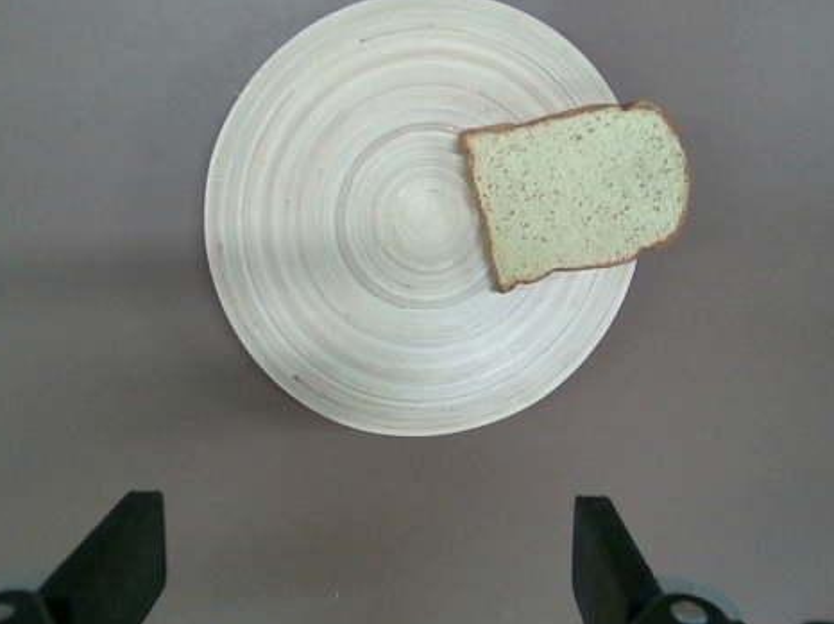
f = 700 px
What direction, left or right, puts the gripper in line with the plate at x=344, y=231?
Left
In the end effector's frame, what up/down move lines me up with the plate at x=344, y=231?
45 mm up
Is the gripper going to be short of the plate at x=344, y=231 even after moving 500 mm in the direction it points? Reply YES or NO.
NO
